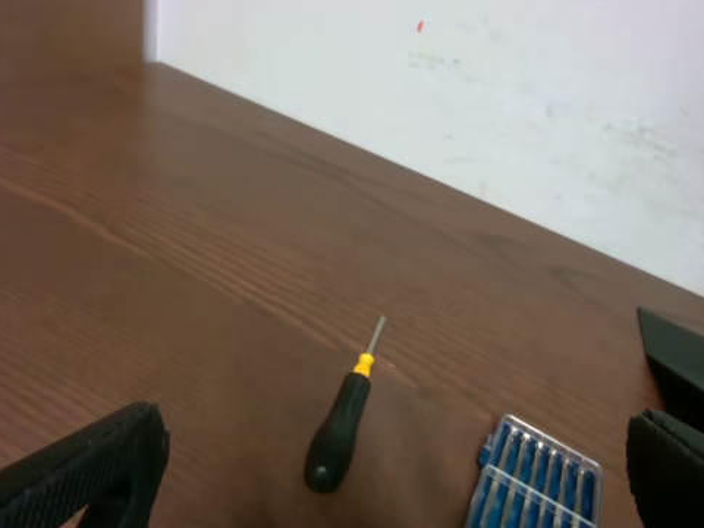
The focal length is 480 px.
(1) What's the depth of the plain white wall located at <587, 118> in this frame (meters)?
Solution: 0.516 m.
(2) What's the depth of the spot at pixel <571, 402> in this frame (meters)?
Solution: 0.351 m.
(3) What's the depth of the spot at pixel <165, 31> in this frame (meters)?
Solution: 0.695 m.
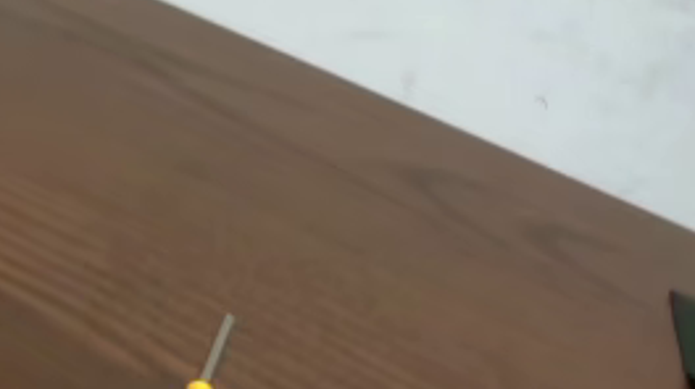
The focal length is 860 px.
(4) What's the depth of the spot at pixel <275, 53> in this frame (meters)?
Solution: 0.626 m.
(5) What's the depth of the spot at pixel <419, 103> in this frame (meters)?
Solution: 0.616 m.
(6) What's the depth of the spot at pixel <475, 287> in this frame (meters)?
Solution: 0.461 m.
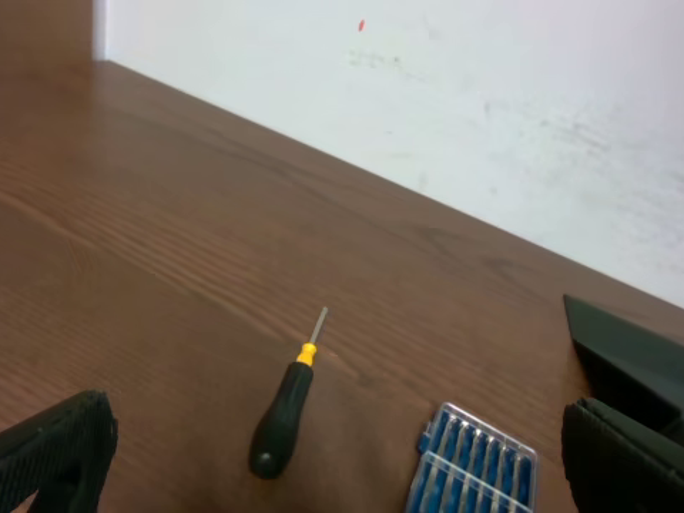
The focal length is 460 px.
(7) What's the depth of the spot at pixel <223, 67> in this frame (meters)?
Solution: 0.620 m.
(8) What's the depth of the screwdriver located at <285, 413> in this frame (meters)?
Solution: 0.267 m.
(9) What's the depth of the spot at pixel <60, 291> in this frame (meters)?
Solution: 0.315 m.
